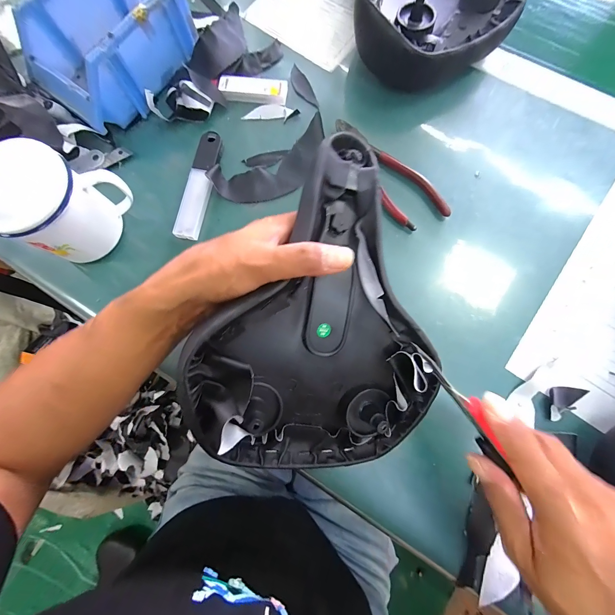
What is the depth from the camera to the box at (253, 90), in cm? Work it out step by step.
Opposite edges: (217, 87), (287, 94)
True span across the view ≈ 8.3 cm
Span in the image = √((287 − 217)² + (94 − 87)²) = 70 px
Focal length ≈ 290 px
Depth = focal length × true span / span in the image = 290 × 8.3 / 70 = 34.4 cm
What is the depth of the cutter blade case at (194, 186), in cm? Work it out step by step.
Opposite edges: (214, 131), (183, 239)
True span across the view ≈ 12.6 cm
Span in the image = √((214 − 183)² + (239 − 131)²) = 112 px
Depth = focal length × true span / span in the image = 290 × 12.6 / 112 = 32.6 cm
